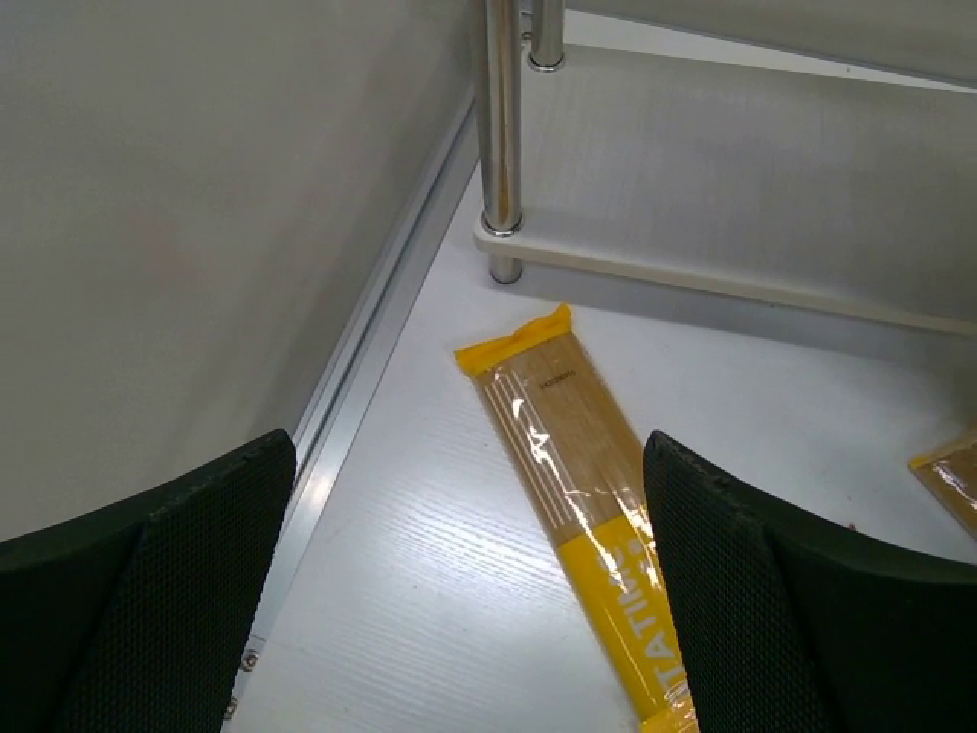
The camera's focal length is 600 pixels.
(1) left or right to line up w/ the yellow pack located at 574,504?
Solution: right
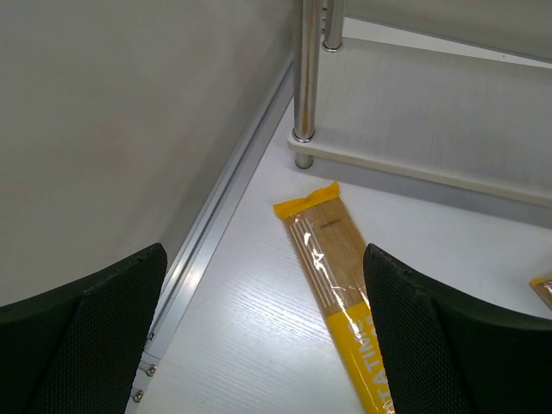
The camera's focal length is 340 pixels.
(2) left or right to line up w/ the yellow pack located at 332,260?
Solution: right
